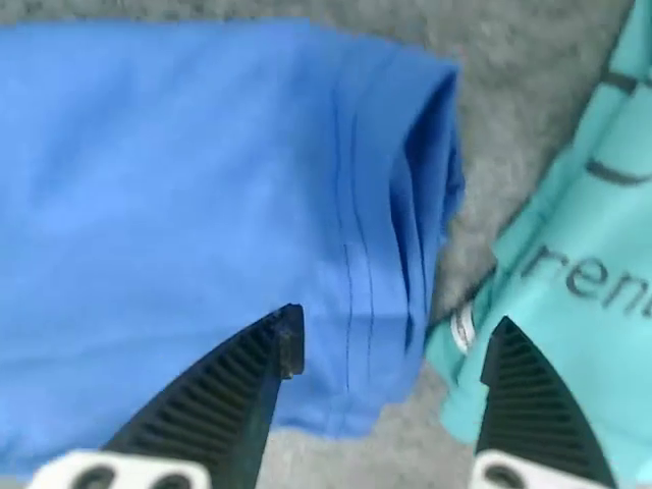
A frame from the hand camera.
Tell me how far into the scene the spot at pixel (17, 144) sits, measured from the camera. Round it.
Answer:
It's 6 in away.
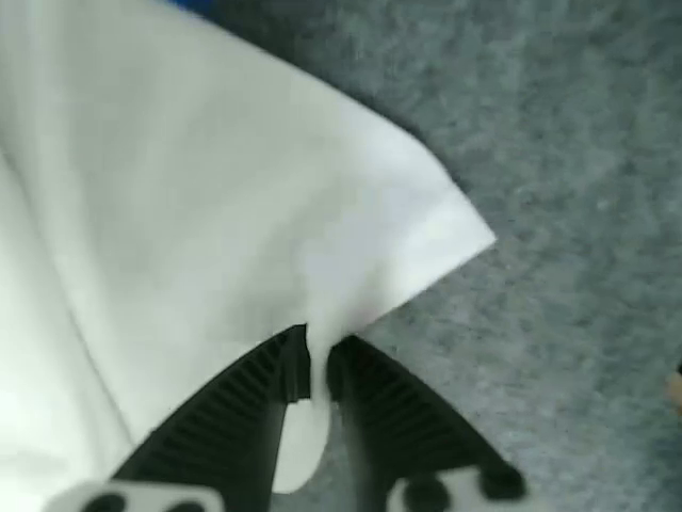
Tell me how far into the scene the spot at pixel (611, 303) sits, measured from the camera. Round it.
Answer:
It's 5 in away.
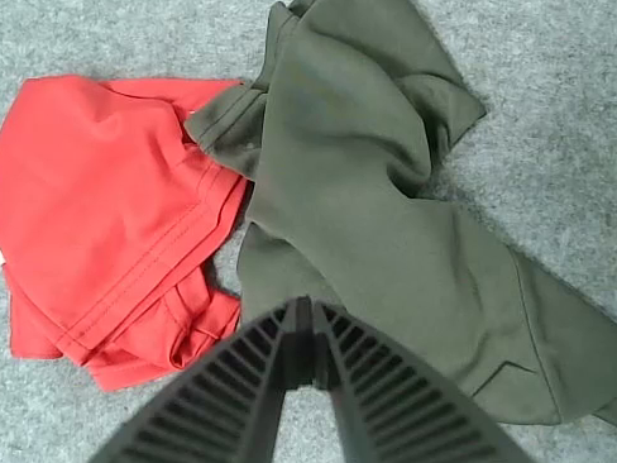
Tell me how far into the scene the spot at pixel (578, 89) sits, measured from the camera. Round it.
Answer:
It's 12 in away.
